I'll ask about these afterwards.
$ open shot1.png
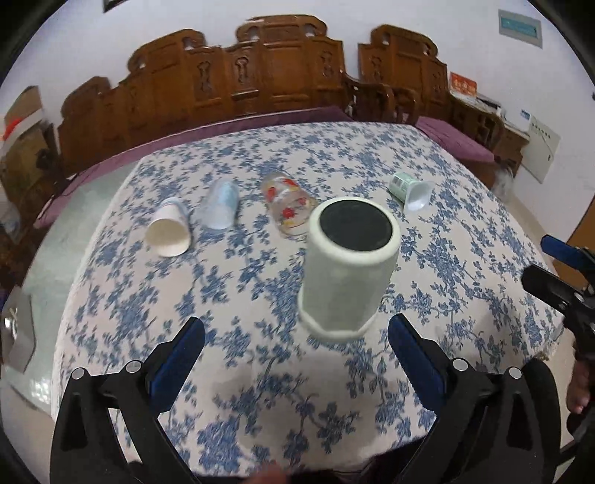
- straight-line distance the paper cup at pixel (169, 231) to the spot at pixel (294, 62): 126 centimetres
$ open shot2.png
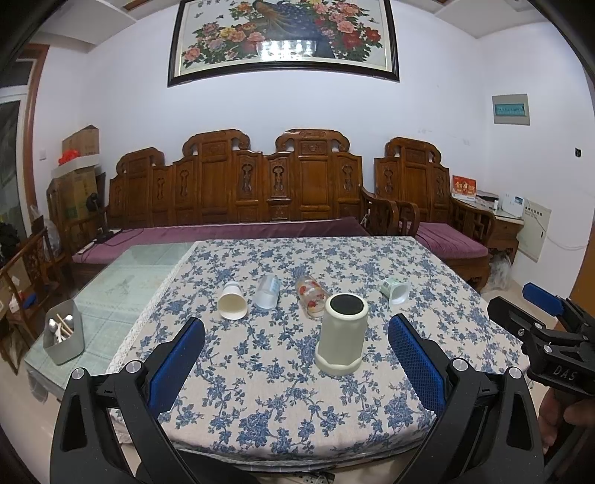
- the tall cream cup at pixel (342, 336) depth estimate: 33 centimetres
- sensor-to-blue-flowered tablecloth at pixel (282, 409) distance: 30 centimetres
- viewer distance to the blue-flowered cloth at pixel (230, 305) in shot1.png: 27 centimetres
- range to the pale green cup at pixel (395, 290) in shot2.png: 53 centimetres
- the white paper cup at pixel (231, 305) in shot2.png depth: 49 centimetres
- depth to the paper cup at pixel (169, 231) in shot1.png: 29 centimetres
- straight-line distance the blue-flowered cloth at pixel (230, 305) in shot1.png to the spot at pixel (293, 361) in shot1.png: 10 centimetres
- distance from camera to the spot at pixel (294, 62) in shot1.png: 97 centimetres
